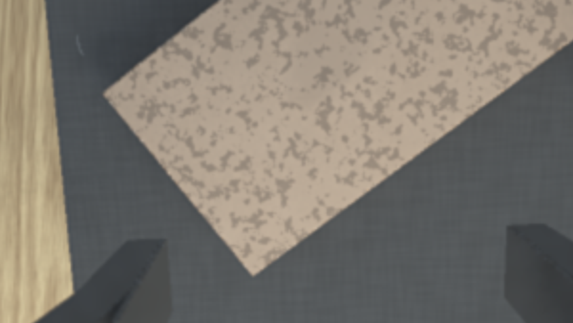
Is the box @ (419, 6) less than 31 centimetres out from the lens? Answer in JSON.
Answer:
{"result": true}
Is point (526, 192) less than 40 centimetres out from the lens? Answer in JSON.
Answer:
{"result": true}
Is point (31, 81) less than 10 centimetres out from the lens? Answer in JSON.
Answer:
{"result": false}
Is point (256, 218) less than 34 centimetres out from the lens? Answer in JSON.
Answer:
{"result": true}
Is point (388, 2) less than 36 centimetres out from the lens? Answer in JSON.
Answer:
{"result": true}
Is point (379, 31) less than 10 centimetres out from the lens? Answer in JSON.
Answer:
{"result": false}
